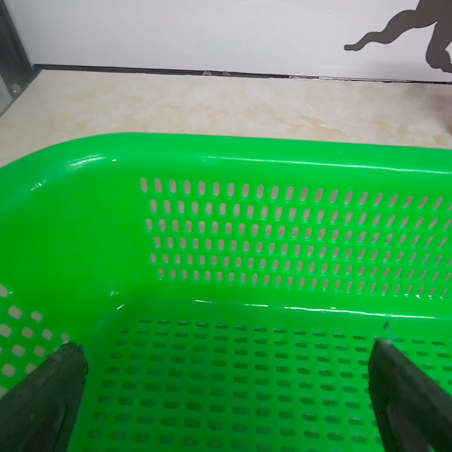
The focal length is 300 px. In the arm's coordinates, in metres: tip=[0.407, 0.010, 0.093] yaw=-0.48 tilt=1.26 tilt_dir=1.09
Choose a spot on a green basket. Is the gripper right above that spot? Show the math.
Green basket: pixel (252, 151)
Where the gripper would land: (217, 417)
Offset right in the picture ≈ 0.016 m
Offset up in the picture ≈ 0.083 m
Picture right, in the arm's axes = (cos(yaw), sin(yaw)) = (cos(-0.48), sin(-0.48)) = (0.887, -0.462)
Picture up, in the arm's axes = (-sin(yaw), cos(yaw)) = (0.462, 0.887)
Move = offset right × picture right + offset up × picture up = 0.016 × (0.887, -0.462) + 0.083 × (0.462, 0.887) = (0.053, 0.066) m
New position = tip + move = (0.407, 0.010) + (0.053, 0.066) = (0.460, 0.076) m
Distance to move = √(0.053² + 0.066²) = 0.085 m
Lined up (within 0.02 m)? 0.085 ≥ 0.02, so no
